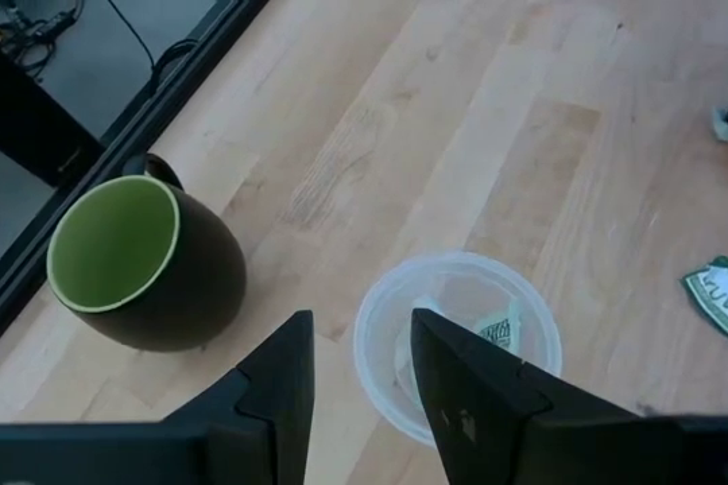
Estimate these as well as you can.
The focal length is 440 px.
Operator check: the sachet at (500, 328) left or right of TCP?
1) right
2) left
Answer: 1)
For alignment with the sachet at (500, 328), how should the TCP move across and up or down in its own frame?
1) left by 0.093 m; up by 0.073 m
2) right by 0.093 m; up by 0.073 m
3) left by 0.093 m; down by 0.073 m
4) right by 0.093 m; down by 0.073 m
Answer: 4)
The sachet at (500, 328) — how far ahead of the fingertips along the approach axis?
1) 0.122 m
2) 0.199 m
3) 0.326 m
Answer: 1)
